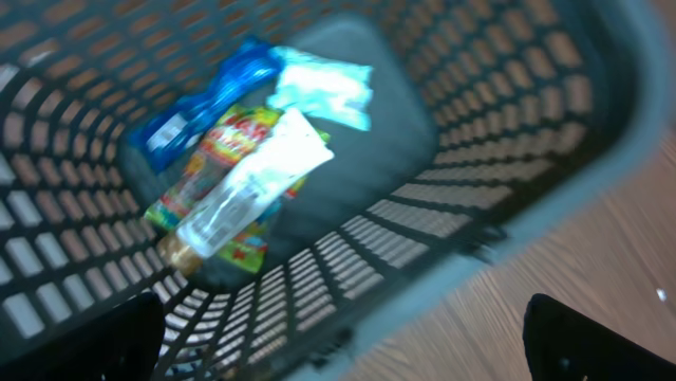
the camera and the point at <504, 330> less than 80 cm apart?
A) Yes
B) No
A
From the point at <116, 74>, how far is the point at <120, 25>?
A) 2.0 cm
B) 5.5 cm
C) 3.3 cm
B
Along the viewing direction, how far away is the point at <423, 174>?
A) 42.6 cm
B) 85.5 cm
A
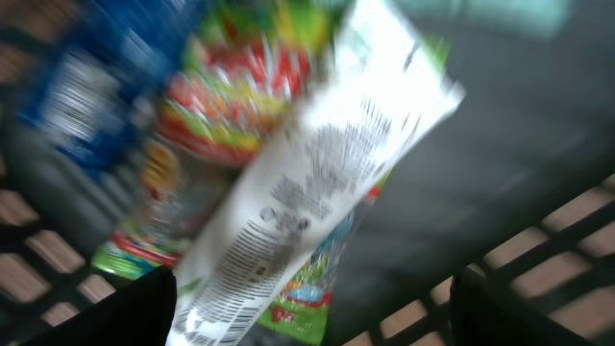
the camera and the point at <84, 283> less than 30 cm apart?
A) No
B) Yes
B
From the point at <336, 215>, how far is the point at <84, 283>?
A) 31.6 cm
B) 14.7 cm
B
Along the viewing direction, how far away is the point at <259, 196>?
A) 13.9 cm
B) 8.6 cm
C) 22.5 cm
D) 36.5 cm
A
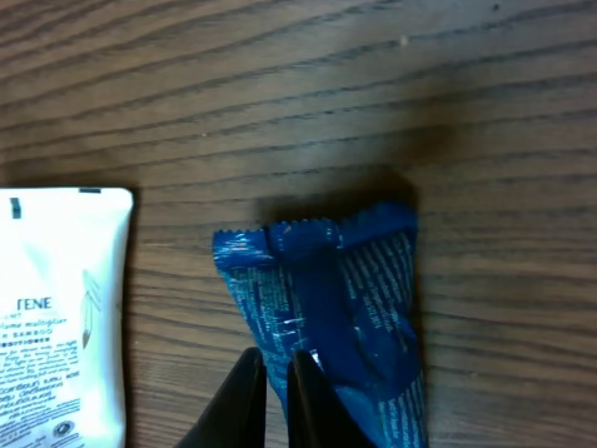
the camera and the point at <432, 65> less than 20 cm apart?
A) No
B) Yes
B
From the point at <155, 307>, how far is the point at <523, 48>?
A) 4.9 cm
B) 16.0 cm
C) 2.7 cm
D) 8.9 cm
B
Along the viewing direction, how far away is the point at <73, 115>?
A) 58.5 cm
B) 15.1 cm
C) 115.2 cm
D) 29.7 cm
B
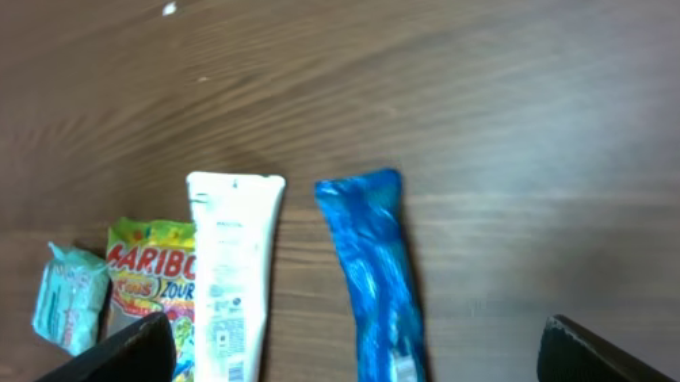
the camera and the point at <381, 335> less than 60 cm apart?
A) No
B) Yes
B
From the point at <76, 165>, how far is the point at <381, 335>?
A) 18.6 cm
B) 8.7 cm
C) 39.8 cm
C
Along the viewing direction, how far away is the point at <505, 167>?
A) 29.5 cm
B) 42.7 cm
A
